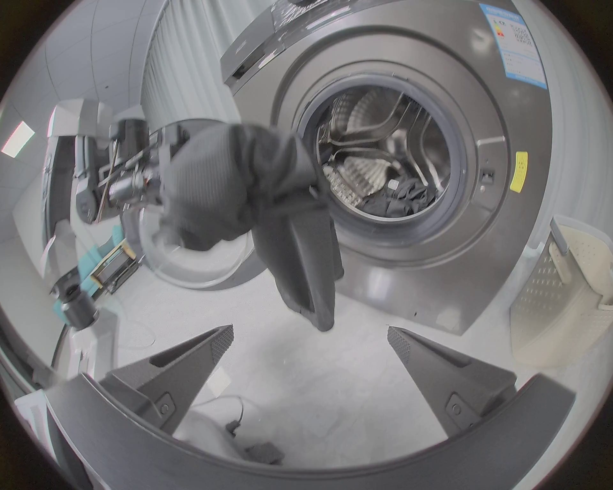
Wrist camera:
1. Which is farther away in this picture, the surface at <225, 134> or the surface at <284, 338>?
The surface at <284, 338>
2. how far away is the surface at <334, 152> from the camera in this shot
About 576 mm
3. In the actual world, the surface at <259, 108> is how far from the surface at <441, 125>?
About 354 mm
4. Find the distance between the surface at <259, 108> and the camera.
About 300 mm
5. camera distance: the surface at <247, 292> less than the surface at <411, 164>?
No
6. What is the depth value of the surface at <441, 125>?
About 150 mm
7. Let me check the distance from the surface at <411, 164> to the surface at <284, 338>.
About 715 mm
